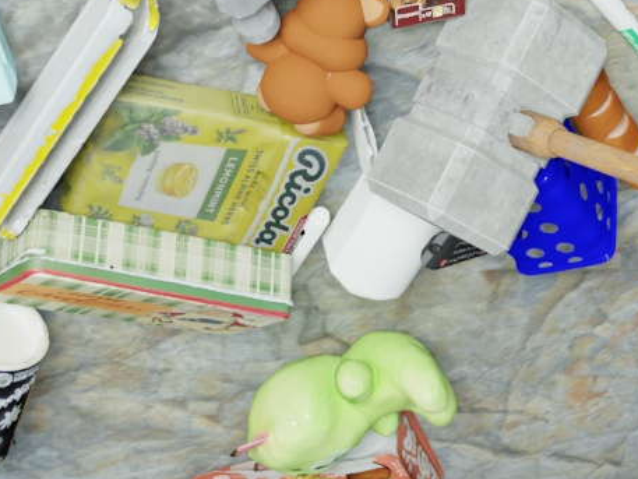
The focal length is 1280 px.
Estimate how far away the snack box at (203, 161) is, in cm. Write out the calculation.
Edge pixels: (87, 139), (325, 183)
Actual size ≈ 17.2 cm
Apparent size = sqrt((325 - 87)^2 + (183 - 139)^2) = 242 px
Depth = focal length * actual size / apparent size = 1280 * 17.2 / 242 = 91.0 cm
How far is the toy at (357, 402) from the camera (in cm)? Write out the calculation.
Edge pixels: (235, 454), (447, 378)
Actual size ≈ 19.6 cm
Apparent size = sqrt((447 - 235)^2 + (454 - 378)^2) = 225 px
Depth = focal length * actual size / apparent size = 1280 * 19.6 / 225 = 111.5 cm
